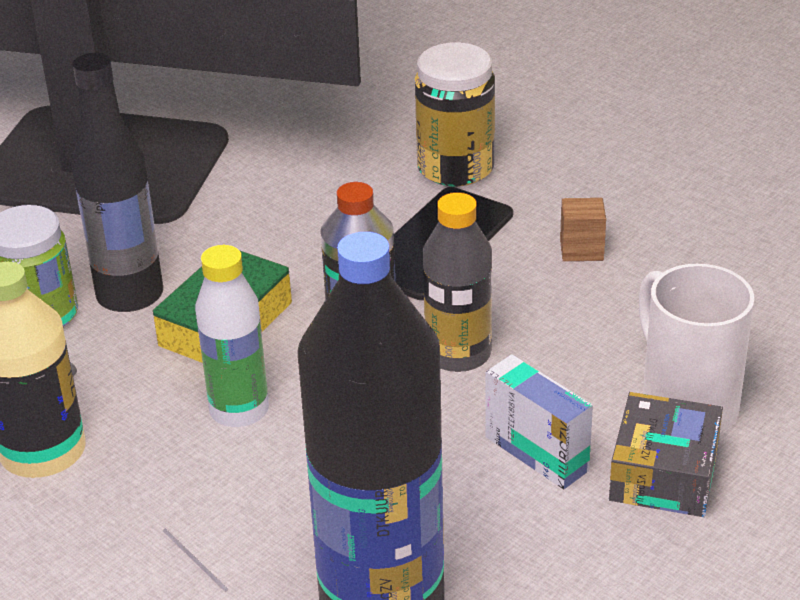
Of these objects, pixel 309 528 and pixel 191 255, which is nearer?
pixel 309 528

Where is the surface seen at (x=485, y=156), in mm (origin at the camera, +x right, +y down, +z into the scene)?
(81, -136, 1537)

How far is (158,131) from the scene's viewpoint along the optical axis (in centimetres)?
162.5

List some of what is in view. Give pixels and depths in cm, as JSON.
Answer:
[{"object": "bottle", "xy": [231, 340], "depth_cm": 123.5}]

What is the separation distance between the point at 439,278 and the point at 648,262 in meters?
0.252

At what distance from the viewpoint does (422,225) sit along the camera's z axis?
58.53 inches

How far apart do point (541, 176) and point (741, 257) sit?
218 mm

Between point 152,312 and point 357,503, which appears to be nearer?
point 357,503

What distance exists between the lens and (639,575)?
3.786ft

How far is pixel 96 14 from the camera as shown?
146.9 cm

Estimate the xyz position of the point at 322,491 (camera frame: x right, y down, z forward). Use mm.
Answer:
(-49, 122, 1031)

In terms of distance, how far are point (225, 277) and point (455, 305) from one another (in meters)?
0.194

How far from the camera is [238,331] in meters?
1.232

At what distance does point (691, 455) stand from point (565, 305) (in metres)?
0.249

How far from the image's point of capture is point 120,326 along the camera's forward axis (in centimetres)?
139.5

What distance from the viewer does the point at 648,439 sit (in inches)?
47.35

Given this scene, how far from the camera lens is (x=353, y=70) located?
4.767ft

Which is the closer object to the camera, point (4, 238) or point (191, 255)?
point (4, 238)
